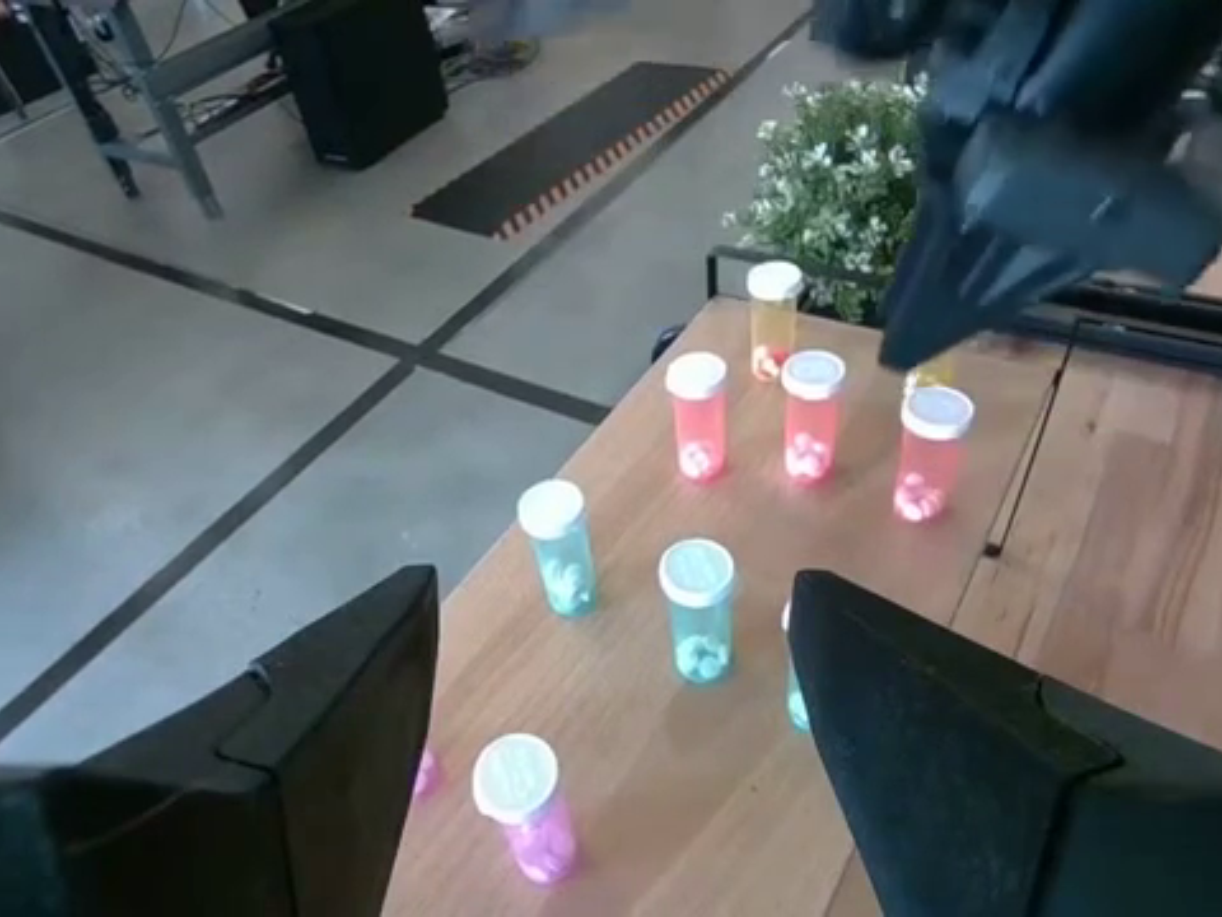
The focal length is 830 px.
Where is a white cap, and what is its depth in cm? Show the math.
Position in the image: (512, 775)
Edges: (515, 734), (515, 824)
Apparent span = 824 − 734 = 90 px
Real span ≈ 2.6 cm
Distance = focal length × real span ÷ apparent span = 830 × 2.6 ÷ 90 = 24.0 cm
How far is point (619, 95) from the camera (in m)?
3.36
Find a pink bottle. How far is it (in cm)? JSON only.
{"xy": [938, 408], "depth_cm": 33.9}
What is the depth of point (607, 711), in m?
0.33
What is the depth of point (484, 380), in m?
2.13
